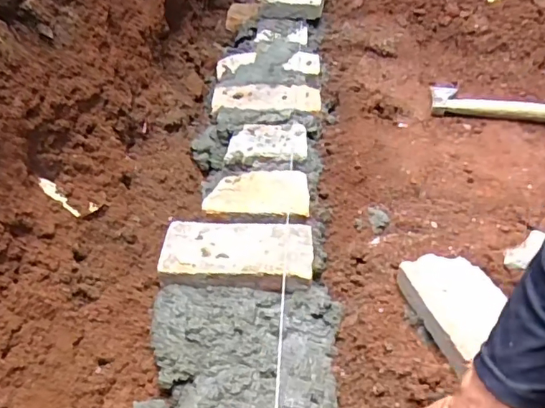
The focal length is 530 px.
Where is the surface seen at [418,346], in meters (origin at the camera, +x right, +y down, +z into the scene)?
(0.193, 0.189, 0.702)

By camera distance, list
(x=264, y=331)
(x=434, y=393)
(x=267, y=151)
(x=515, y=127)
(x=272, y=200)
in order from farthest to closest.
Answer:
(x=515, y=127)
(x=267, y=151)
(x=272, y=200)
(x=264, y=331)
(x=434, y=393)

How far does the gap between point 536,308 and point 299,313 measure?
373 millimetres

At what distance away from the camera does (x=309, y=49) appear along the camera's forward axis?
1307 millimetres

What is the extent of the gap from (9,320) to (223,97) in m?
0.65

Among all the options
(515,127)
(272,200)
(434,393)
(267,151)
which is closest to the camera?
(434,393)

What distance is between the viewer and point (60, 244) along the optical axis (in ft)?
2.25

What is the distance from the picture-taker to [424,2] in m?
1.34

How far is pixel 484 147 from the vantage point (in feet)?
3.54

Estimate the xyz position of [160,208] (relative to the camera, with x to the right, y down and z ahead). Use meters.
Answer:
(-0.183, 0.008, 0.868)

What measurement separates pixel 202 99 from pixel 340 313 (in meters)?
0.63

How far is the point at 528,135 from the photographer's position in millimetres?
1114

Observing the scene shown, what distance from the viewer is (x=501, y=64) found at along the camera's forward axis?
1.22m

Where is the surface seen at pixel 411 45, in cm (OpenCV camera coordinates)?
(34.2, -39.0, 130.6)

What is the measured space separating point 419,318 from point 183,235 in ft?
1.20

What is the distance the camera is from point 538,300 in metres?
0.41

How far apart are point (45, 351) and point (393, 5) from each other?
1.17 metres

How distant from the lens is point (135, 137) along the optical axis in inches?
34.83

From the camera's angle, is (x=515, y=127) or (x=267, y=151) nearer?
(x=267, y=151)

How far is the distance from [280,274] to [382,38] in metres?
0.79

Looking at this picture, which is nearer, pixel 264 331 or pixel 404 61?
pixel 264 331

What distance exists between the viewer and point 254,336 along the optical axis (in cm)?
70.8

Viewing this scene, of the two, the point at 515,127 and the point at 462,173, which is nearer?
the point at 462,173
